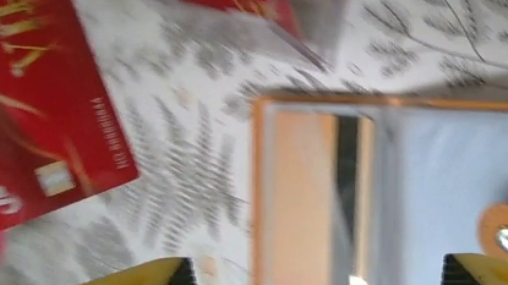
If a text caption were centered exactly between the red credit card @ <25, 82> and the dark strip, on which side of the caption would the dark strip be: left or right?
Right

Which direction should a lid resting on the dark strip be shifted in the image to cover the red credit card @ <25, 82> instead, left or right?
Left

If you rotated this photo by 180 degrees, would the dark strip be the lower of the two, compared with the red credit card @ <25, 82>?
No

